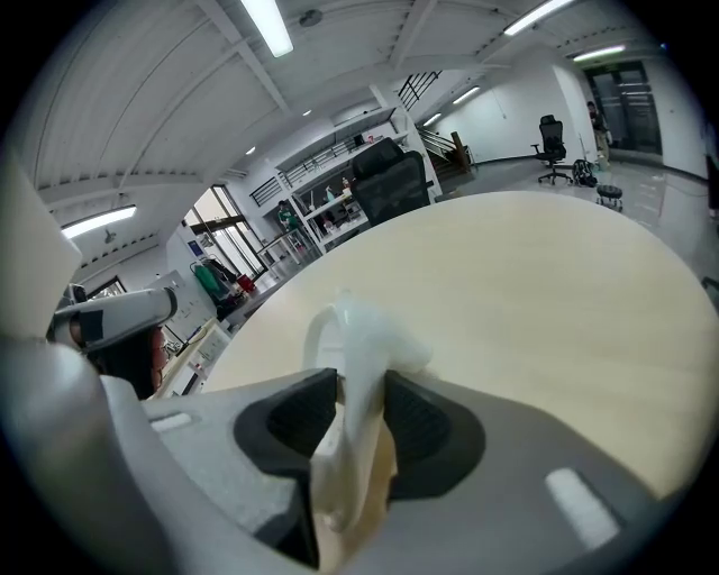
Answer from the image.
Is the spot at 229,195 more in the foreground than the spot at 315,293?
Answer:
no
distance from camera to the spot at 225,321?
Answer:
around 3119mm
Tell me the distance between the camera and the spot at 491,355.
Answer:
around 134mm
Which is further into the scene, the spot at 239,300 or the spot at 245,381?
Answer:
the spot at 239,300
